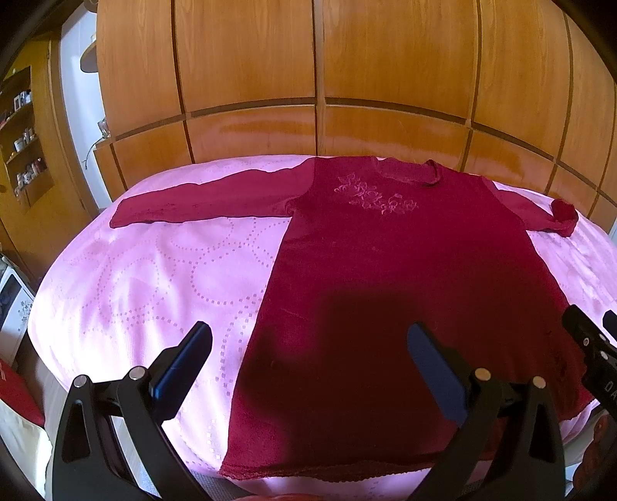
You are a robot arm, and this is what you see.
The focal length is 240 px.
Operator: Length of the straight line joining pixel column 445, row 93 and pixel column 207, row 390? In cm, please.
Robot: About 68.6 centimetres.
Operator: Give me the depth of pixel column 207, row 390. In cm, please.
Robot: About 16.5 centimetres.
Operator: distance from camera to pixel column 149, row 309? In cm, please.
Robot: About 21.9 centimetres.
Operator: If you measured from the camera, would pixel column 494, row 314 or pixel column 108, row 263 be closer?
Robot: Pixel column 494, row 314.
Operator: What's the extra depth of pixel column 445, row 93 beyond pixel column 381, row 357? In cm, please.
Robot: About 21.4 centimetres.
Operator: Camera-to-pixel column 248, row 386 range? In cm, please.
Robot: About 15.9 centimetres.
